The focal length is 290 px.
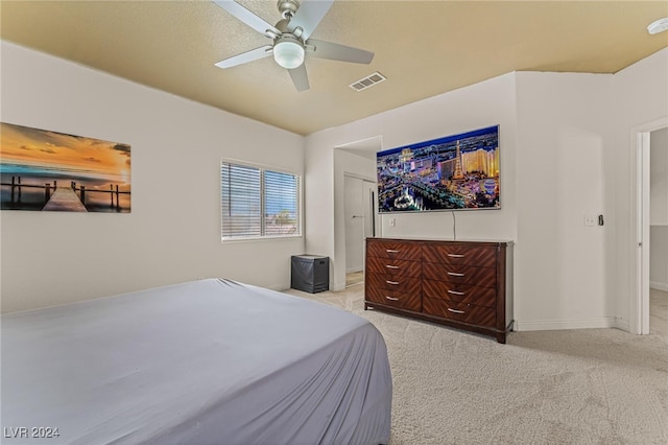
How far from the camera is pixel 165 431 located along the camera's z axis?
70 centimetres

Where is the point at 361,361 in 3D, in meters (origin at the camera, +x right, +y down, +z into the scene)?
(0.13, 0.64, 1.32)

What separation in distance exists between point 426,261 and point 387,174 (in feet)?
4.54

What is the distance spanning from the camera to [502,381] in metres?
2.04

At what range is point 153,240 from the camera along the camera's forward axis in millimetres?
3355

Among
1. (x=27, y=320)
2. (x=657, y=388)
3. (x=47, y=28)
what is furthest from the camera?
(x=47, y=28)

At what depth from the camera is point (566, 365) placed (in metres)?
2.24

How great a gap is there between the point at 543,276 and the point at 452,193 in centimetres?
127

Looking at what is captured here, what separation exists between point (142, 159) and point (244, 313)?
8.85 feet

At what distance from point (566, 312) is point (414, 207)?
1926 millimetres

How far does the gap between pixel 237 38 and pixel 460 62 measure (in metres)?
2.10

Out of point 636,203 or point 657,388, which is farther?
point 636,203

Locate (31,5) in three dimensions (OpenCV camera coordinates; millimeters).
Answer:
(-2173, -1558, 2076)

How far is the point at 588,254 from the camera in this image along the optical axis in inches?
120

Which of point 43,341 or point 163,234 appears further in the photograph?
point 163,234

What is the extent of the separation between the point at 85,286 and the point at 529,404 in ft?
12.7

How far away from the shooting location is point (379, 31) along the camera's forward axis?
2.37 meters

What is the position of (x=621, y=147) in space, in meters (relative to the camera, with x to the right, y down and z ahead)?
(2.96, -0.77, 2.97)

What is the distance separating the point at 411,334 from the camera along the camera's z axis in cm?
291

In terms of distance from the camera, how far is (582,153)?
3.06 m

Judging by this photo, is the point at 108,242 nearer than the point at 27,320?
No

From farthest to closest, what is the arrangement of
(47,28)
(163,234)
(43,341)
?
(163,234) > (47,28) > (43,341)

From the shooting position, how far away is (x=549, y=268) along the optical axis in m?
3.05
